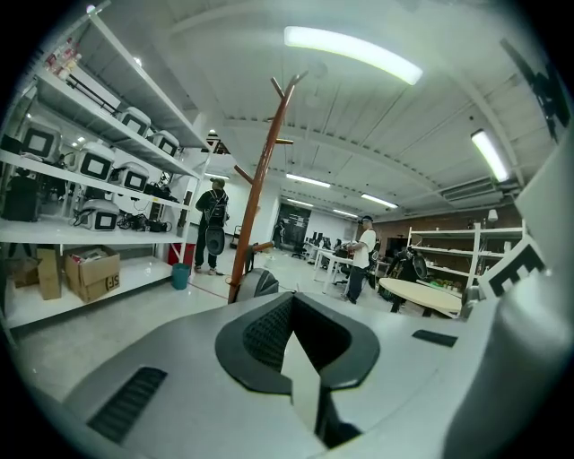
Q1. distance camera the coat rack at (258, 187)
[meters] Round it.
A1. 0.4 m

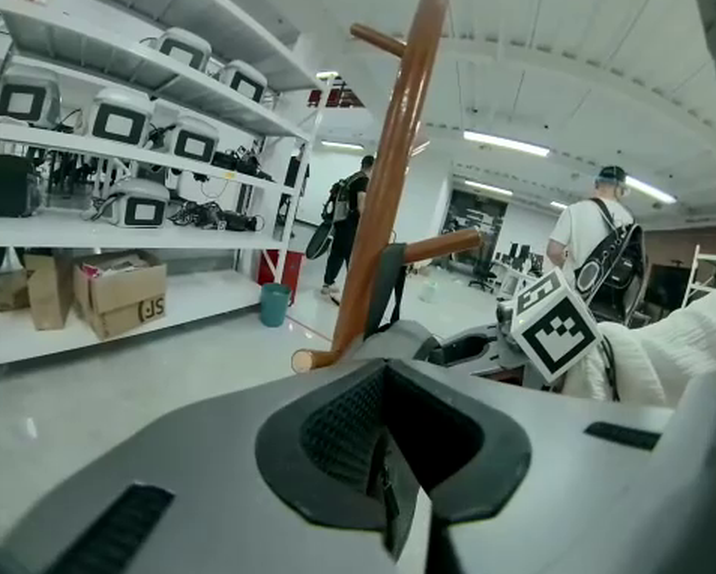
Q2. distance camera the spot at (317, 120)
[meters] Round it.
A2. 1.4 m

